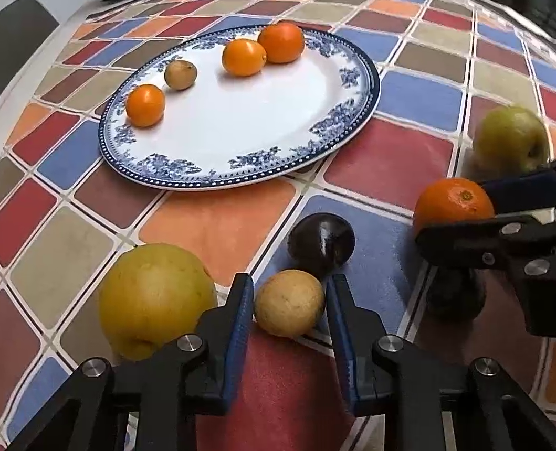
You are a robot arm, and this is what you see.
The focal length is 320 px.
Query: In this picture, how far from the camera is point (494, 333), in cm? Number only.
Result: 11.9
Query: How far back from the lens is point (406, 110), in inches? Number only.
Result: 8.2
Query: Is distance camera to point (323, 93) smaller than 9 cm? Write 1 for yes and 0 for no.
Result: 0
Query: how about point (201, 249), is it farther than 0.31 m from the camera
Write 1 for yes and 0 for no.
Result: 0
